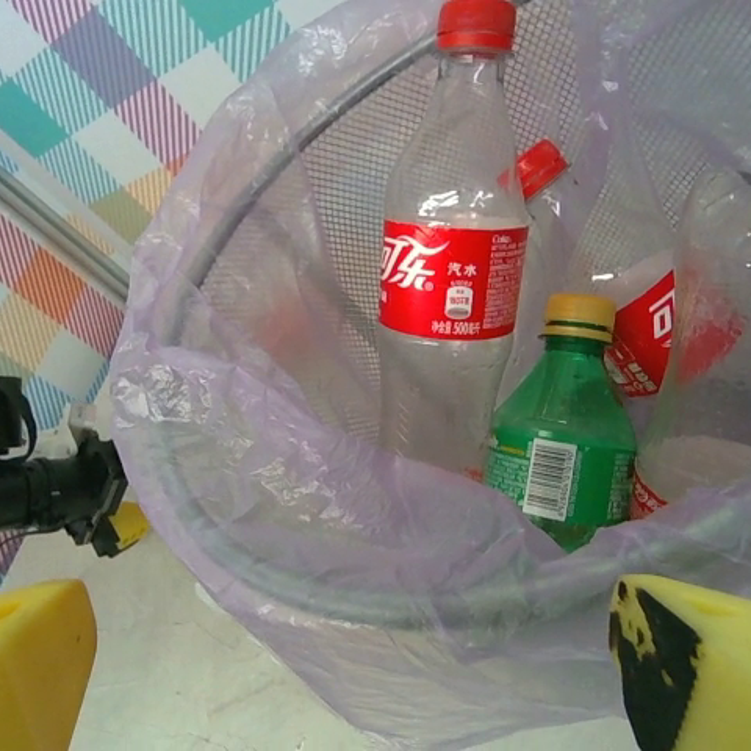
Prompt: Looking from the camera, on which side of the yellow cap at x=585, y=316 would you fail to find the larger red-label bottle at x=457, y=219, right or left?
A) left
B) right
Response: B

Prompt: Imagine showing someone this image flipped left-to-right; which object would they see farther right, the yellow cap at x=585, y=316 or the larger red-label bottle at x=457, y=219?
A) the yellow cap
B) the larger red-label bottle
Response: B

